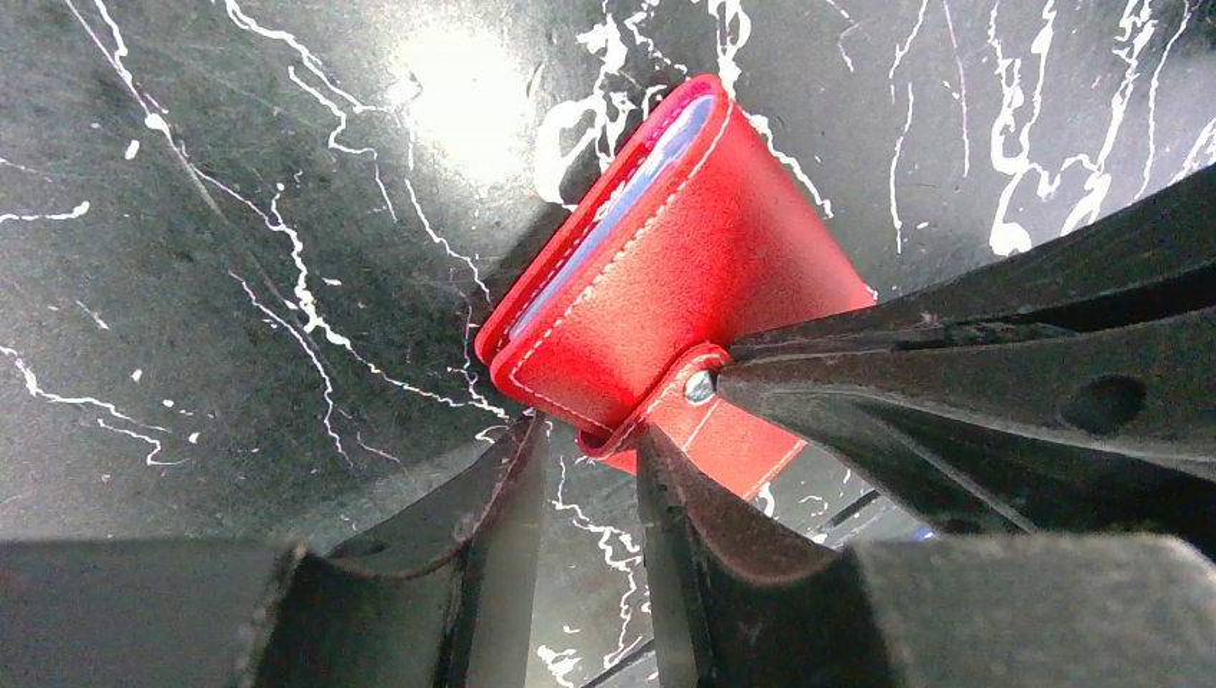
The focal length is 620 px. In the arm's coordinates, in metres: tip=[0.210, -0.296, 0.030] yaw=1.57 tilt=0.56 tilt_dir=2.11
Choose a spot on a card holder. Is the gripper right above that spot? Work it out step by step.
Card holder: pixel (694, 258)
Going straight down, the gripper lands at: (587, 423)
Offset right in the picture ~ 0.023 m
Offset up in the picture ~ 0.041 m
Picture right, in the arm's axes = (cos(yaw), sin(yaw)) = (cos(1.57), sin(1.57)) = (0.001, 1.000)
Picture up, in the arm's axes = (-sin(yaw), cos(yaw)) = (-1.000, 0.001)
Move = offset right * picture right + offset up * picture up = 0.023 * (0.001, 1.000) + 0.041 * (-1.000, 0.001) = (-0.041, 0.023) m
Goal = tip + move = (0.210, -0.296) + (-0.041, 0.023) = (0.169, -0.273) m
Distance to move = sqrt((-0.041)**2 + 0.023**2) = 0.047 m
Lined up (within 0.02 m)? 0.047 >= 0.02, so no
